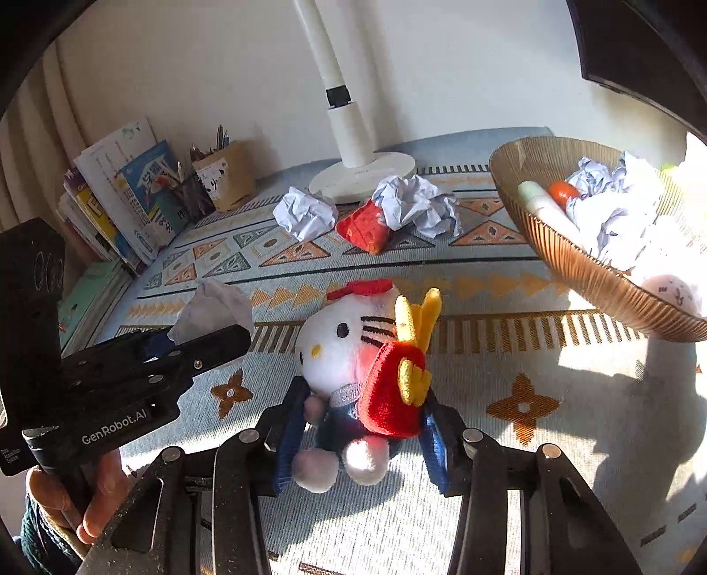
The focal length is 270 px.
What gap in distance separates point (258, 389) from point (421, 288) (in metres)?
0.143

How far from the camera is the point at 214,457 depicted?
0.230ft

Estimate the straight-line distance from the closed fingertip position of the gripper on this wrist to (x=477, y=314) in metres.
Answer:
0.100

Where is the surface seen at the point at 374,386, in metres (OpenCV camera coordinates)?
(0.006, 0.024, 0.088)

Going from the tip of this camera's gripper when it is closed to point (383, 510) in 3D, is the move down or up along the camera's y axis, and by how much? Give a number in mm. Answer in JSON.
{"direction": "down", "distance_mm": 65}

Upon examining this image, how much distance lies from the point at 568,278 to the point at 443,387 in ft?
0.324

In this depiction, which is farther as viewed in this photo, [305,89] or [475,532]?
[305,89]

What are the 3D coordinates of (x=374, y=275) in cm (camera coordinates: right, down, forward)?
(1.4, -3.2, 22.7)

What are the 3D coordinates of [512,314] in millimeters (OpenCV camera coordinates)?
(107, 0, 166)

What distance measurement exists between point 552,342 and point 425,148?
37.2 centimetres

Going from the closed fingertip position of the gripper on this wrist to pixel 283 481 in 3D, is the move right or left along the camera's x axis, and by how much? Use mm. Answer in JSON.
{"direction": "left", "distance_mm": 24}

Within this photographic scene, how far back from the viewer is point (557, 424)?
11.2 cm

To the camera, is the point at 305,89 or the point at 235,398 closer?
the point at 235,398

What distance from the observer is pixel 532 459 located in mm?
66

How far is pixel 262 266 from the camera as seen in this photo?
285 mm

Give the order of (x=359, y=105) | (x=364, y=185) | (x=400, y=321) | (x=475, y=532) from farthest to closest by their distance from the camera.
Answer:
(x=359, y=105), (x=364, y=185), (x=400, y=321), (x=475, y=532)

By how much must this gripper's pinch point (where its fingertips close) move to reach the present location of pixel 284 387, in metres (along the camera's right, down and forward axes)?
(-0.051, 0.015, 0.050)

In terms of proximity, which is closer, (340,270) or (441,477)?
(441,477)

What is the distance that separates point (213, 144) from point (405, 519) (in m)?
0.634

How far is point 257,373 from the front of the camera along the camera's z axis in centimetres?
19.3

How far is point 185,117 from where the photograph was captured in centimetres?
37.1

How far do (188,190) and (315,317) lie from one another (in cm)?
53.0

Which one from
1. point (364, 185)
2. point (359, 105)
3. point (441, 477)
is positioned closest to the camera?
point (441, 477)

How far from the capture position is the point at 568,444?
103 millimetres

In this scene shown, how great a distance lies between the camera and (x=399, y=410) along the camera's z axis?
9.2 centimetres

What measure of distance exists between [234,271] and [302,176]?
0.257 meters

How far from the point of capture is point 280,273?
0.873 feet
